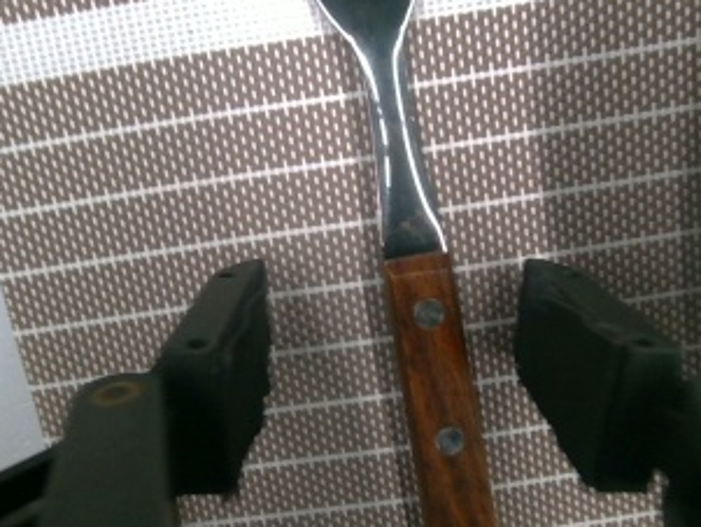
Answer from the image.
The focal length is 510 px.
Input: How far is pixel column 164, row 262 to pixel column 504, row 465?
A. 0.090 m
B. 0.165 m
C. 0.049 m
Output: A
Input: How far is pixel column 164, row 262 from me, looking through this camera?
A. 0.221 m
B. 0.109 m
Output: B
Input: what is distance between pixel column 362, row 222 and pixel column 185, row 22
A. 0.097 m
B. 0.053 m
Output: B
Input: How far does pixel column 578, row 360 lie from the point of view of this shot?
A. 0.074 m
B. 0.039 m
Output: A
Input: In this picture, how far from the camera is pixel column 185, row 22?
A. 0.458 m
B. 0.983 m
C. 0.213 m
D. 0.099 m
Output: D
Input: Range to pixel column 15, row 497?
A. 0.030 m
B. 0.061 m
Output: B
